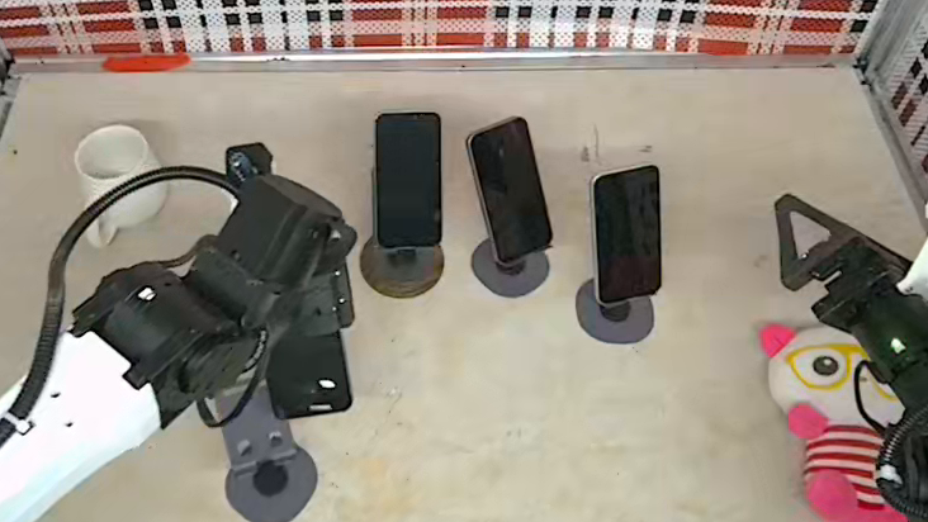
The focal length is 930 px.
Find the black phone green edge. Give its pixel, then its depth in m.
(410, 147), 0.948 m
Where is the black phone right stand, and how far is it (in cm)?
(626, 262), 92.2 cm
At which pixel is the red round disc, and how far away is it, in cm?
(119, 62), 123.6 cm
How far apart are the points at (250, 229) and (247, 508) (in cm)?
42.1
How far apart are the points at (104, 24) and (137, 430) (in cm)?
84.9
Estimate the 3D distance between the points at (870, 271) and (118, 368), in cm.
53.4
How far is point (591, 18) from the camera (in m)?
1.258
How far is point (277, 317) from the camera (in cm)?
61.1
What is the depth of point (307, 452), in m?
0.898
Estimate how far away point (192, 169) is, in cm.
67.7
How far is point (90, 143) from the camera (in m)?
1.037
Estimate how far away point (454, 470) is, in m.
0.901
